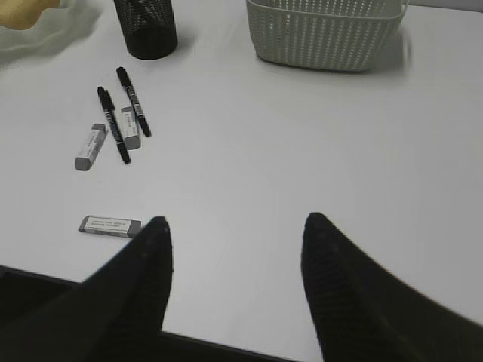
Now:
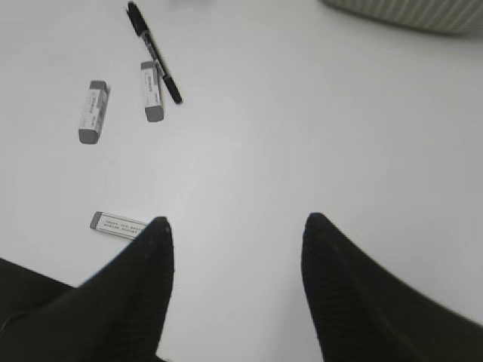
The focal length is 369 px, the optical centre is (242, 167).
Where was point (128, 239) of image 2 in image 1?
[113, 234]
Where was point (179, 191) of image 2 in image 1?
[156, 195]
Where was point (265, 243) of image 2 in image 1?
[231, 225]
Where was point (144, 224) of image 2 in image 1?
[127, 219]
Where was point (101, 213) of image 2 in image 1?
[89, 216]
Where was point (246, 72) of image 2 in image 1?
[206, 110]
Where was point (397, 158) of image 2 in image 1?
[331, 154]
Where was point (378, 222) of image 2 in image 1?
[322, 199]
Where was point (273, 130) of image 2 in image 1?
[231, 145]
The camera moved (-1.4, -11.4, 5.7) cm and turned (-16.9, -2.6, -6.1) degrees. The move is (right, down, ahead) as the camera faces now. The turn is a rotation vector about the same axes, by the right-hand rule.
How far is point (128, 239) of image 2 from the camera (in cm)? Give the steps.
Match in image 1: (113, 234)
Lens distortion: small
Corrected for the turn = (113, 234) rotated by (16.9, 2.6, 6.1) degrees = (132, 111)
Parallax in y = 111 - 239 = -128 px
Pixels from centre = 111 - 167 = -56 px
Depth = (focal length · move down - pixels from centre · move ahead) / parallax = (369 · (-11.4) - (-56) · 5.7) / (-128) = (-4206.6 - (-319.2)) / (-128) = -3887.4 / (-128) = 30.4 cm
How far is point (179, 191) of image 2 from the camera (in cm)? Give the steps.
Match in image 1: (156, 195)
Lens distortion: small
Corrected for the turn = (156, 195) rotated by (16.9, 2.6, 6.1) degrees = (175, 77)
Parallax in y = 77 - 191 = -114 px
Pixels from centre = 77 - 167 = -90 px
Depth = (focal length · move down - pixels from centre · move ahead) / parallax = (369 · (-11.4) - (-90) · 5.7) / (-114) = (-4206.6 - (-513)) / (-114) = -3693.6 / (-114) = 32.4 cm
